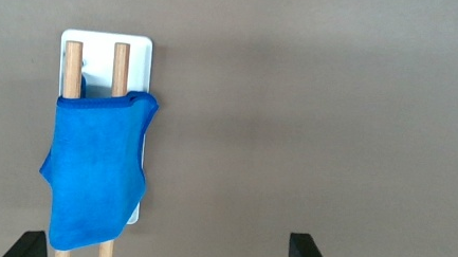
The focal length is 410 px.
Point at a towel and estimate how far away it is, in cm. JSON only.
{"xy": [97, 173], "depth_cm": 40.1}
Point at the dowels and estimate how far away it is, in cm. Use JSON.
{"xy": [122, 67], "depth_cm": 39.7}
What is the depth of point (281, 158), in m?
0.547
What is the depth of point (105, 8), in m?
0.487
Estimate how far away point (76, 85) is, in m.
0.376
